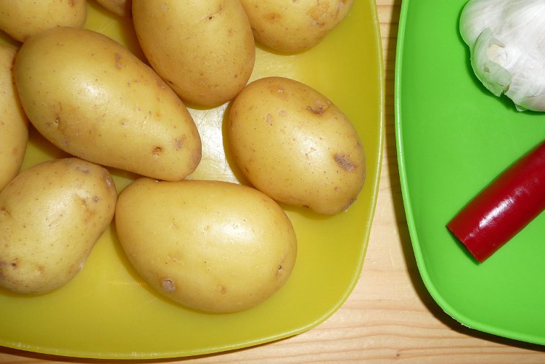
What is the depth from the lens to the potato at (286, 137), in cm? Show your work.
Opposite edges: (228, 145), (362, 146)
Real span across the line of sight ≈ 5.3 cm
Span in the image = sqrt((362 - 228)^2 + (146 - 145)^2) = 134 px
Focal length ≈ 600 px
Distance = focal length * real span / span in the image = 600 * 5.3 / 134 = 23.7 cm
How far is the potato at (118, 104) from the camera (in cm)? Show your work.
Opposite edges: (24, 43), (189, 176)
Real span across the line of sight ≈ 8.0 cm
Span in the image = sqrt((189 - 24)^2 + (176 - 43)^2) = 212 px
Distance = focal length * real span / span in the image = 600 * 8.0 / 212 = 22.6 cm
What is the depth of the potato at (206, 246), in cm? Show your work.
Opposite edges: (120, 246), (297, 246)
Real span across the line of sight ≈ 6.8 cm
Span in the image = 297 - 120 = 177 px
Distance = focal length * real span / span in the image = 600 * 6.8 / 177 = 23.1 cm
